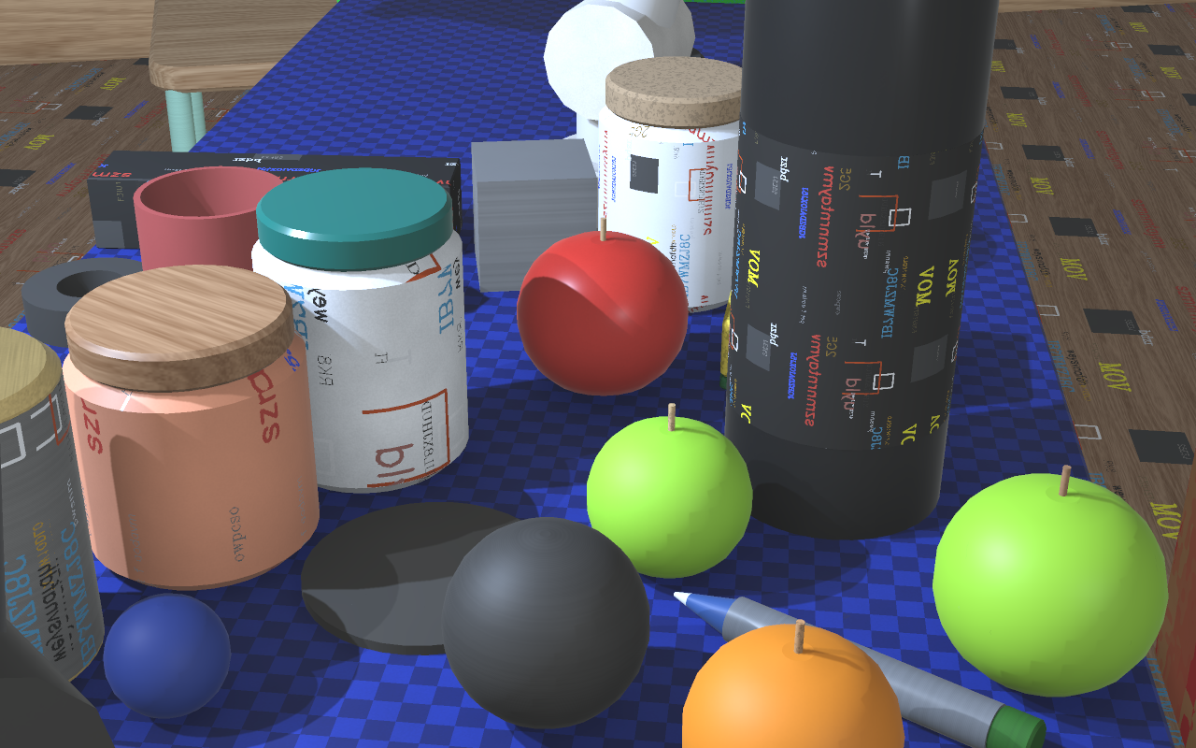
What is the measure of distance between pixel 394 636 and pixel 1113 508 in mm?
243

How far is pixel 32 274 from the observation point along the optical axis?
2.423 metres

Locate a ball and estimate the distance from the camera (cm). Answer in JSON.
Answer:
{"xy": [166, 655], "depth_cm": 50.1}

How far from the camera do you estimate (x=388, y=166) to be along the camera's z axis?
0.869 meters

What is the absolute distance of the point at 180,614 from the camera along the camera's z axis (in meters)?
0.509

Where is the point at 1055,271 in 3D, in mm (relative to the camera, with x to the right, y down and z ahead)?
(697, -156, 2456)

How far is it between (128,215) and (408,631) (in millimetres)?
393

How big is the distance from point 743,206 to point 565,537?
0.158 metres

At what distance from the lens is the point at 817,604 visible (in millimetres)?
582

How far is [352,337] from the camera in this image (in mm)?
609

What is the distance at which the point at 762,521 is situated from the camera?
2.067 ft

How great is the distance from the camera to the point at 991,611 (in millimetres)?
507

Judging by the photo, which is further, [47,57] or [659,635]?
[47,57]

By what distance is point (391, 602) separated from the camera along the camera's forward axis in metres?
0.574

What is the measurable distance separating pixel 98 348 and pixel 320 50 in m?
0.706

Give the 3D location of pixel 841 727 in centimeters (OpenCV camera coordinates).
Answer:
(6.7, 9.7, 44.4)

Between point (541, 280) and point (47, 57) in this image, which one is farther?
point (47, 57)

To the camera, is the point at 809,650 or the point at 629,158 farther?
the point at 629,158
